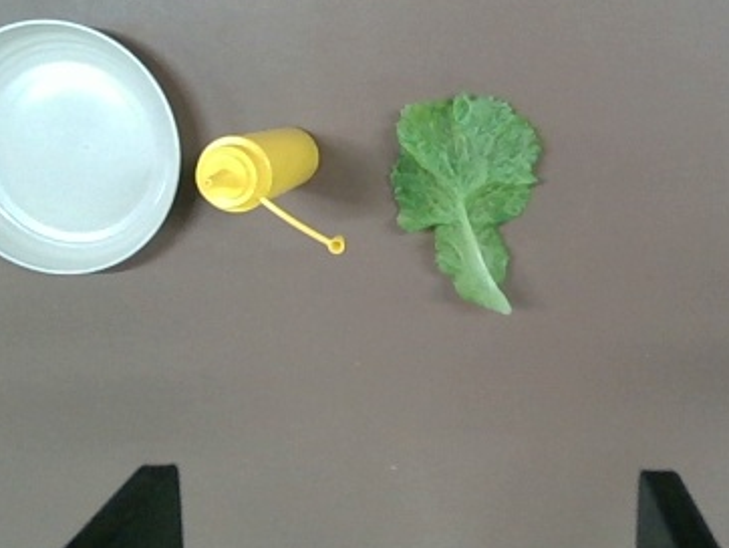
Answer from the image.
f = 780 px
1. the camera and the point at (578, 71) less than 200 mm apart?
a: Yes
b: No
b
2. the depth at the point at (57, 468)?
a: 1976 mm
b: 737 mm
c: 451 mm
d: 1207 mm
b
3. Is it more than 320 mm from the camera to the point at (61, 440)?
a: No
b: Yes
b
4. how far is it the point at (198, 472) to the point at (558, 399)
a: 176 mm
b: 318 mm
b
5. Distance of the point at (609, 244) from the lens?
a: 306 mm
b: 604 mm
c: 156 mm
b
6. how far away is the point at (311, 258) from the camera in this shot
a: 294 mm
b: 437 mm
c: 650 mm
c
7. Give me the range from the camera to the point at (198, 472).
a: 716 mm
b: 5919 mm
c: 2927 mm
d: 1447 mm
a
